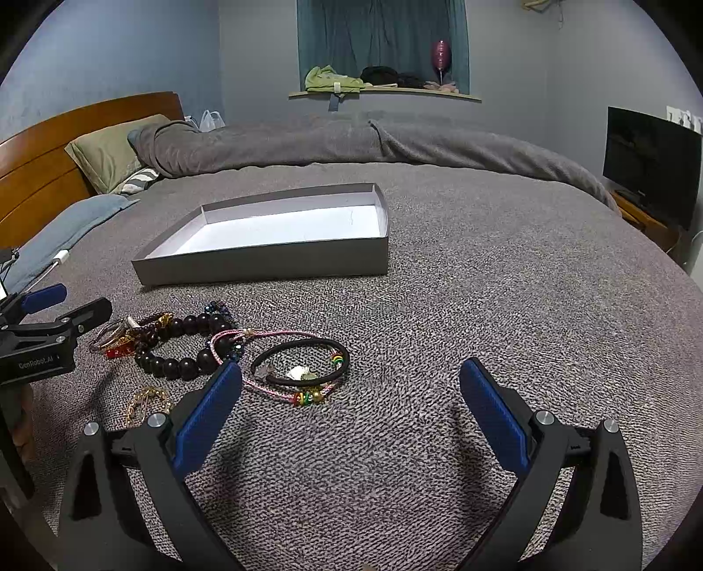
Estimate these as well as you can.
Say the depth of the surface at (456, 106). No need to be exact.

Roughly 1739 millimeters from the viewpoint.

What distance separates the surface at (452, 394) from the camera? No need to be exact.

128 millimeters from the camera.

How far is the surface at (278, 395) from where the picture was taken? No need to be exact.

The surface at (278, 395) sits about 135 millimeters away.

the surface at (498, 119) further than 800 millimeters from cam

yep

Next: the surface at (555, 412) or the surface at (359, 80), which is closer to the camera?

The surface at (555, 412) is nearer.

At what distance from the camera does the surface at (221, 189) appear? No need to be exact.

Close to 591 millimeters.

